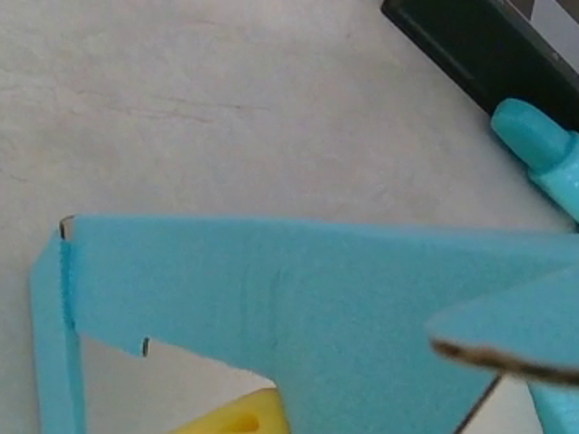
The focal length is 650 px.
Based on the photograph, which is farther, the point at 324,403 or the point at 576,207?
the point at 576,207

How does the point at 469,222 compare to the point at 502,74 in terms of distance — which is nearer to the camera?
the point at 469,222

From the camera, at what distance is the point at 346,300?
0.222 feet

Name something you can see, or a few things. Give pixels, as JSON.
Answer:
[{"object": "box", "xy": [314, 308]}]

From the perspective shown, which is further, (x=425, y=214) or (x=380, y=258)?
(x=425, y=214)

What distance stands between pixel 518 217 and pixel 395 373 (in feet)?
0.89

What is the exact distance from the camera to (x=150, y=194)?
0.20 meters

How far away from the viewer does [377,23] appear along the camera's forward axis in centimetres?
30.8

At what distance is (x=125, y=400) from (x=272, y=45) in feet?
0.49

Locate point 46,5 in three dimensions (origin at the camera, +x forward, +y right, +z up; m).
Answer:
(0.205, -0.078, 0.068)

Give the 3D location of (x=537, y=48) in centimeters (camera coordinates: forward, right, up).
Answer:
(30.3, 11.8, 8.0)

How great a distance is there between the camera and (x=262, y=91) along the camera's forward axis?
24.6cm

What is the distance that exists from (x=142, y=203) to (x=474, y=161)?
0.579 ft

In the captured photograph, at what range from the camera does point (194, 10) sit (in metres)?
0.24

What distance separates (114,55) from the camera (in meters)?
0.21

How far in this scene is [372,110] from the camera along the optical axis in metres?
0.28

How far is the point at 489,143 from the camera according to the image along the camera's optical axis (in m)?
0.32

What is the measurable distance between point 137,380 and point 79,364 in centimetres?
3.1
